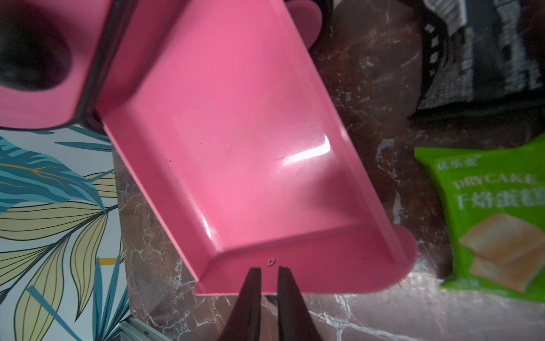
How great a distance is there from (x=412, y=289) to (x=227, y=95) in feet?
0.574

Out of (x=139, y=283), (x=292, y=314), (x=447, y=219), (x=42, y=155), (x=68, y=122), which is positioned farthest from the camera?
(x=42, y=155)

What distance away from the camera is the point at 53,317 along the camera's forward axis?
0.407 metres

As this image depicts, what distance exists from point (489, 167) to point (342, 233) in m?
0.080

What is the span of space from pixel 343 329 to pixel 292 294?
12.3cm

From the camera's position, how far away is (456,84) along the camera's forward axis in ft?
0.306

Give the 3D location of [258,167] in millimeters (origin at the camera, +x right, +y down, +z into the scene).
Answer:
(-7, 0, 143)

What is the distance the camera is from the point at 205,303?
0.871 feet

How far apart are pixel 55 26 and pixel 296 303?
154 mm

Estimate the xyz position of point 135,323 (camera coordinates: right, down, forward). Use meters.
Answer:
(-0.328, 0.360, 0.475)

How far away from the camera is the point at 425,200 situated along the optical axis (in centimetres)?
12.2

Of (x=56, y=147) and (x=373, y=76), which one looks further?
(x=56, y=147)

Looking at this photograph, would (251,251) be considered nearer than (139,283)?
Yes

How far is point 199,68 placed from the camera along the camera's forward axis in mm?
135

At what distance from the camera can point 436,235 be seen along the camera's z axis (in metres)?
0.119

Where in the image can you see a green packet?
(495, 218)

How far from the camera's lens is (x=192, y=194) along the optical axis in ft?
0.614

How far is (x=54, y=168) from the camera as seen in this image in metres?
0.450
